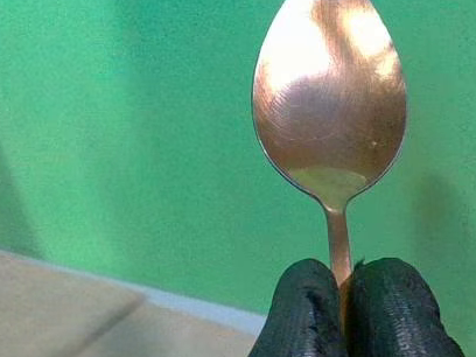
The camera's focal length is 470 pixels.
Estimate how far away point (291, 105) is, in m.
0.118
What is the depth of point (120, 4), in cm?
25.1
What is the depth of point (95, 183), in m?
0.327
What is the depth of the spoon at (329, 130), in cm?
11.7
